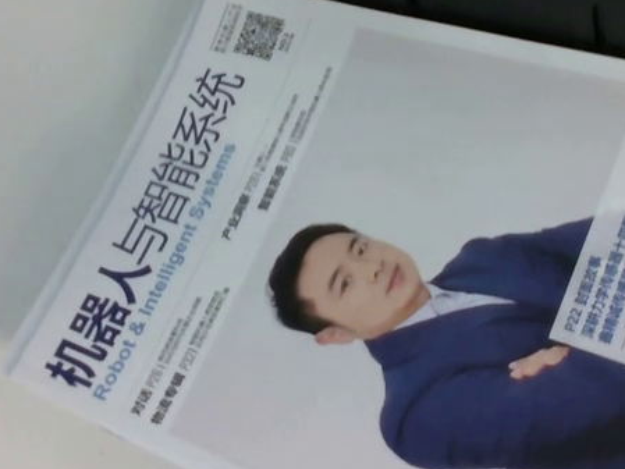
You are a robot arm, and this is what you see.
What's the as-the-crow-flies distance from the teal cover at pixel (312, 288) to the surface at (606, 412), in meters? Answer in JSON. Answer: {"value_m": null}
Quick one: how much further out is the surface at (80, 95) than the surface at (320, 155), in meters? Answer in JSON. Answer: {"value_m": 0.100}
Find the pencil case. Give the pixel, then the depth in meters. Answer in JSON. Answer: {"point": null, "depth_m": null}
How far off is the blue-suit man book at pixel (405, 269) from whoever took this picture, in meters? Answer in JSON. Answer: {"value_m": 0.336}
Camera distance of the surface at (592, 64), in meters? Answer in JSON. Answer: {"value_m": 0.336}
